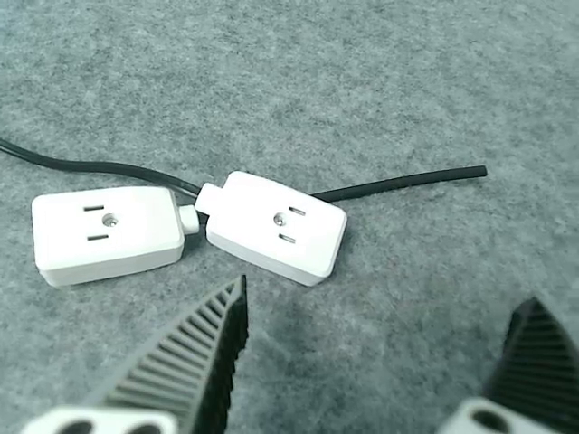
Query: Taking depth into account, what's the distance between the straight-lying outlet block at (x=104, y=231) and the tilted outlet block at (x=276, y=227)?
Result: 5.5 cm
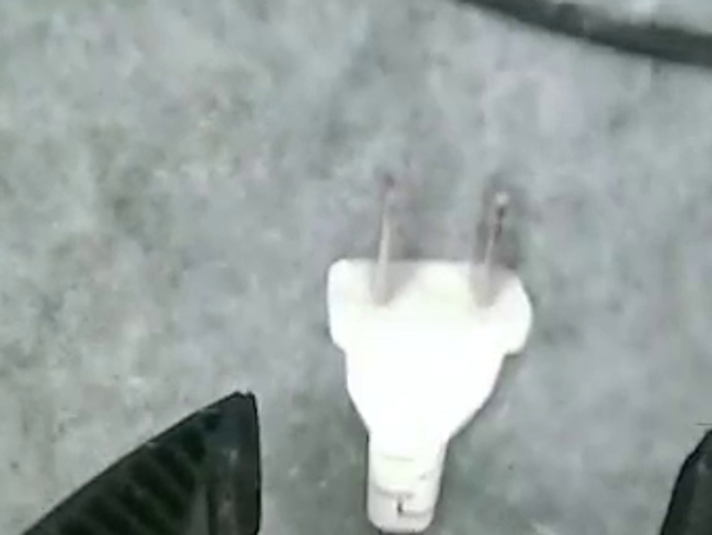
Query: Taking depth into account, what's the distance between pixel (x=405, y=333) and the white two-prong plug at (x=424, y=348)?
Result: 0.3 cm
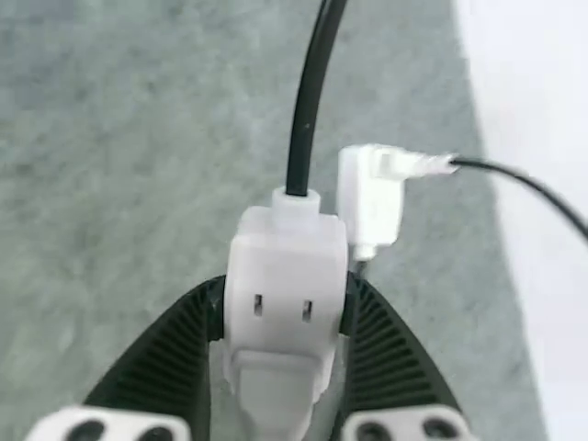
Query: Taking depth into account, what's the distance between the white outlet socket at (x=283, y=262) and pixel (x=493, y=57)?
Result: 21.7 cm
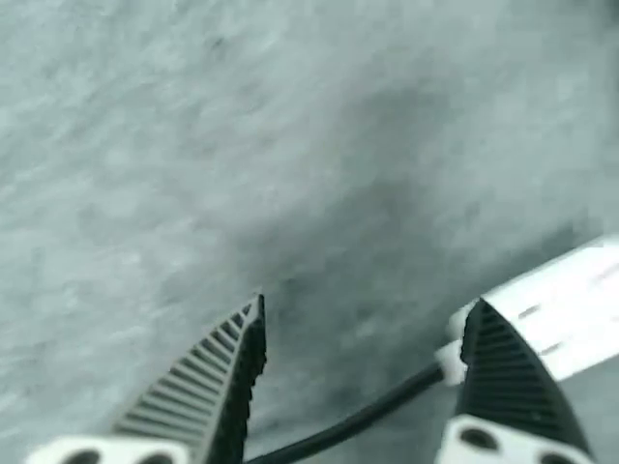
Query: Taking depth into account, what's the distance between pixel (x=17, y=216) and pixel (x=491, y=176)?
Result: 16.7 cm
